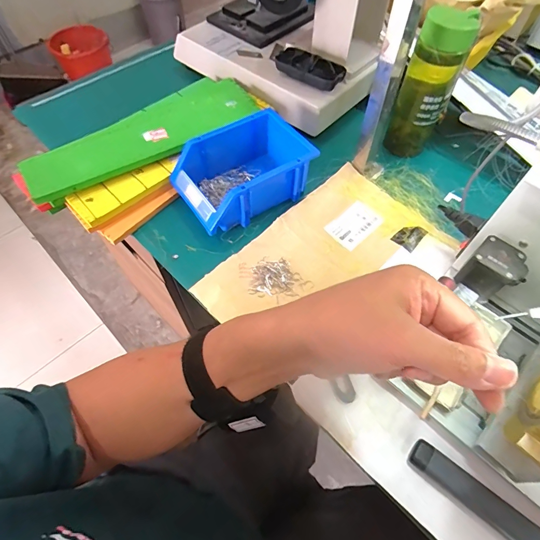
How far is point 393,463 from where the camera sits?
14.37 inches

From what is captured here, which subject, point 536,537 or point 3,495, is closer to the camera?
point 3,495

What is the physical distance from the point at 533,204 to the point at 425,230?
17.1 cm

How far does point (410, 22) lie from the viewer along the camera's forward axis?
39.4cm

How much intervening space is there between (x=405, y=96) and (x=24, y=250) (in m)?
1.589

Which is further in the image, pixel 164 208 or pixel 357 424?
pixel 164 208

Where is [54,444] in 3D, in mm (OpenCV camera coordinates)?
(-160, 130, 269)

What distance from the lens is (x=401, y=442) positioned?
1.230ft

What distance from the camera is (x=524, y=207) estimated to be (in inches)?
13.80

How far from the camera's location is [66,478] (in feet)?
0.915

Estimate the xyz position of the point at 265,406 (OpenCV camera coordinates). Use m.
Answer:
(-0.004, 0.115, 0.305)

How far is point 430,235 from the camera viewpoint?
1.656ft

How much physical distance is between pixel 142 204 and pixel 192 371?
0.331 m

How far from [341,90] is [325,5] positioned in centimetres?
12.3

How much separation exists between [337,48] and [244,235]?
35.1 centimetres

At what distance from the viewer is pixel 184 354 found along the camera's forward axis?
0.278m

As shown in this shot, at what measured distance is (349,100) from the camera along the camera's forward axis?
2.012ft

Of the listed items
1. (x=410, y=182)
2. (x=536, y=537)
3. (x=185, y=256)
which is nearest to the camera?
(x=536, y=537)

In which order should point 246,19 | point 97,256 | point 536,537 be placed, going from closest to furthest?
point 536,537 < point 246,19 < point 97,256

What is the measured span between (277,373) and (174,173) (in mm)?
372

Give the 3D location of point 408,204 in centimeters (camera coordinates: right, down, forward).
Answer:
(20.5, -9.7, 53.3)

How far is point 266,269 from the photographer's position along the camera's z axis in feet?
1.569

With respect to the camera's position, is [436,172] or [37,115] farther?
[37,115]
